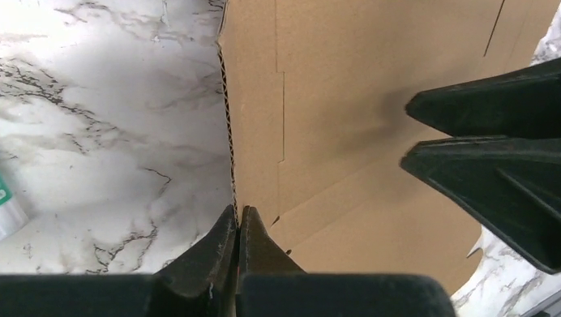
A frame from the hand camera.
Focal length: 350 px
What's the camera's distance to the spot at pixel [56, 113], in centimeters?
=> It's about 14.3 centimeters away.
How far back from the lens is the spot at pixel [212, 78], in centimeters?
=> Depth: 17.9 centimeters.
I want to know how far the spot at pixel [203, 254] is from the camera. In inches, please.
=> Around 3.5 inches.
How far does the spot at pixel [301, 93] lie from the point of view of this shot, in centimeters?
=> The camera is 16.4 centimeters from the spot at pixel [301, 93].
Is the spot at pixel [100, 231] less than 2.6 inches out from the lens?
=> No.
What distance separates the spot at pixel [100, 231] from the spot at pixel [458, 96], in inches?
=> About 7.3 inches.
